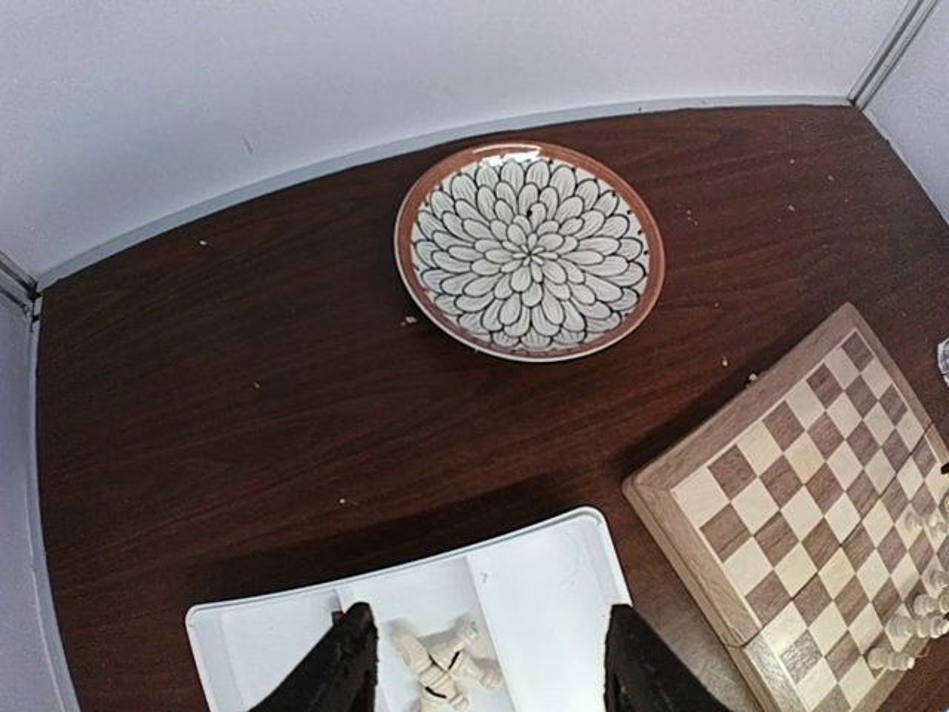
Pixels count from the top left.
**What's nearer the fingertips, the square checked wooden chessboard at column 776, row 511 or the white two-compartment tray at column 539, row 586? Answer in a sentence.**
Looking at the square checked wooden chessboard and the white two-compartment tray, the one closer to the robot's fingers is the white two-compartment tray.

**The gripper needs to line up with the round flower-patterned plate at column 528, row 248; what side-to-side move does that take? Answer in a sentence.**
The horizontal offset in the image from the tool tip to the round flower-patterned plate is 2.8 centimeters to the right.

**what's the forward distance to the round flower-patterned plate from the fingertips along the approach axis
Answer in a sentence.**
Looking down the gripper's axis, the fingertips are behind the round flower-patterned plate by 33.3 centimeters.

**In the camera on the hand, the round flower-patterned plate is how much up or down from the gripper center line? Answer in a sentence.**
The vertical component of the round flower-patterned plate's offset from the gripper axis, in the wrist image, is 1.4 centimeters up.

